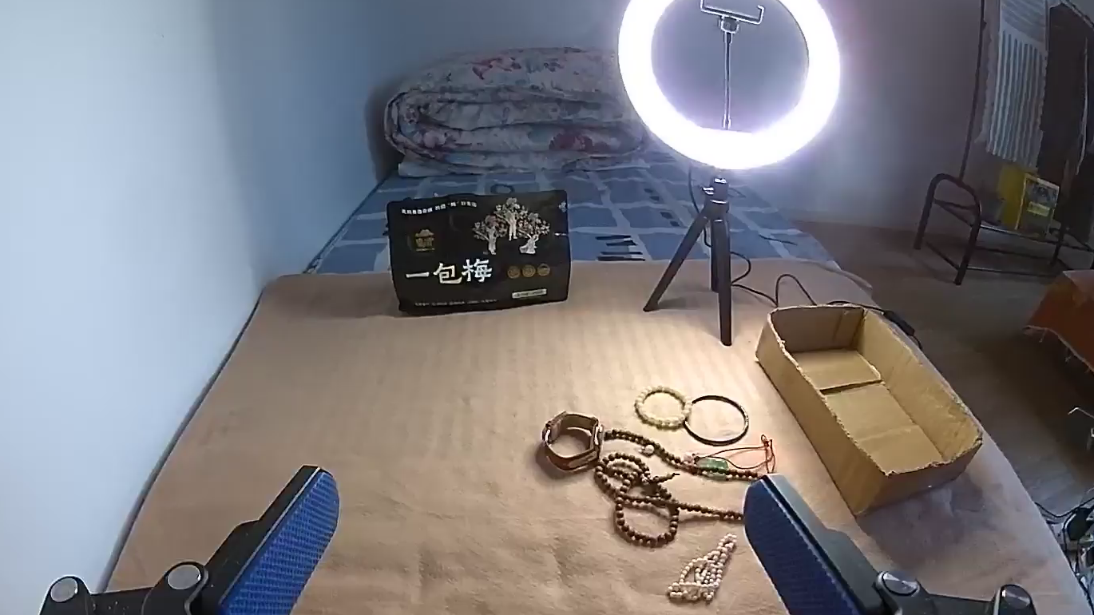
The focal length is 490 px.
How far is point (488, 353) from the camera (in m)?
0.585
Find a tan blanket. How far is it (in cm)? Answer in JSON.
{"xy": [474, 603], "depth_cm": 32.4}
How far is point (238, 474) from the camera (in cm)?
41.2
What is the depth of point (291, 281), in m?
0.708
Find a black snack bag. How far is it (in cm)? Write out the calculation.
Position in the image: (456, 249)
Opposite edges: (390, 257), (568, 245)
Span in pixels = √((568 - 390)² + (257 - 245)²) = 178 px
Physical span ≈ 23.6 cm
Distance = focal length × physical span / span in pixels = 490 × 23.6 / 178 = 65.0 cm
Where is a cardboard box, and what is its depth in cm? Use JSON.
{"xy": [891, 434], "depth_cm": 42.8}
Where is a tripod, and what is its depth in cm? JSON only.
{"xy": [714, 213], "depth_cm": 57.1}
